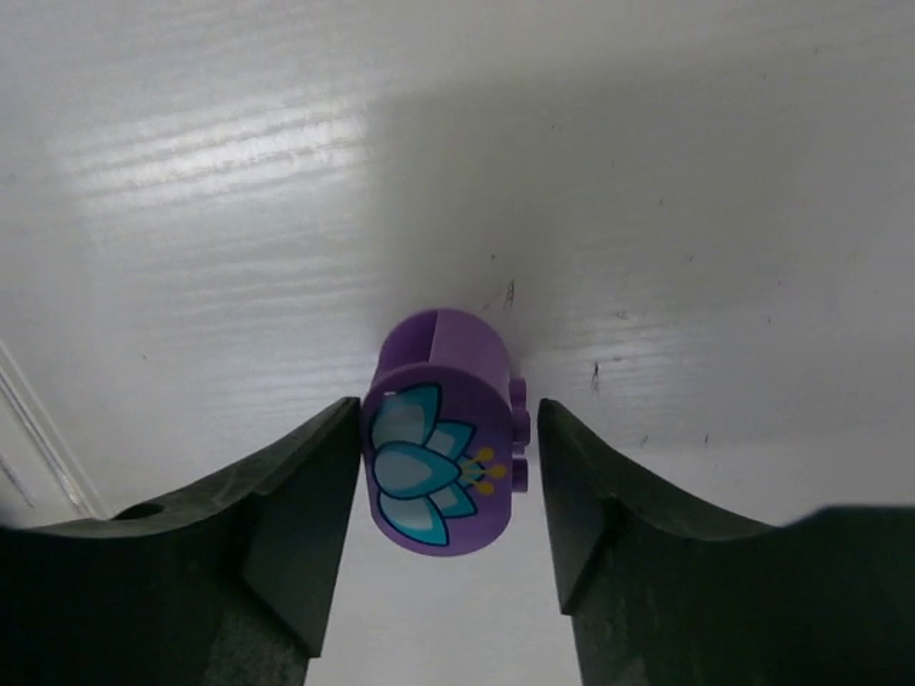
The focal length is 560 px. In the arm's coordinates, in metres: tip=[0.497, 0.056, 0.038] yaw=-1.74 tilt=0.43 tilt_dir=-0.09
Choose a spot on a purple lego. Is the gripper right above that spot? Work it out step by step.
Purple lego: pixel (446, 420)
Spot straight below the gripper: (447, 411)
Gap right in the picture: about 0.000 m
Gap up in the picture: about 0.004 m
Picture right, in the arm's axes = (cos(yaw), sin(yaw)) = (cos(-1.74), sin(-1.74)) = (-0.168, -0.986)
Picture up, in the arm's axes = (-sin(yaw), cos(yaw)) = (0.986, -0.168)
Move = gap right * picture right + gap up * picture up = 0.000 * (-0.168, -0.986) + 0.004 * (0.986, -0.168) = (0.004, -0.001) m
Goal = tip + move = (0.497, 0.056) + (0.004, -0.001) = (0.501, 0.055) m
Distance to move = sqrt(0.004^2 + (-0.001)^2) = 0.004 m
Lined up (within 0.02 m)? 0.004 < 0.02, so yes
